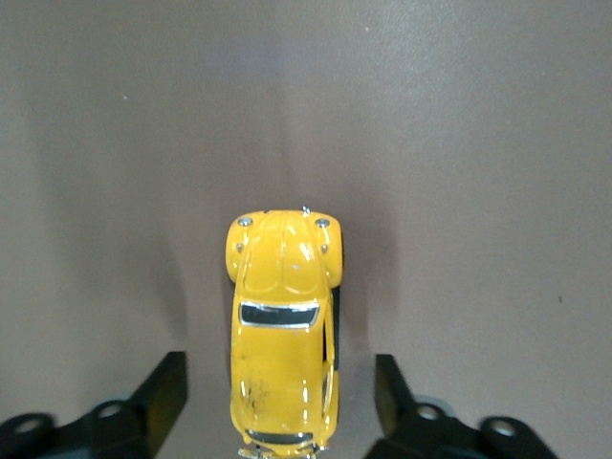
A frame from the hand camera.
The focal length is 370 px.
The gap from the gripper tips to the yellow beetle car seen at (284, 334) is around 0.04 meters.
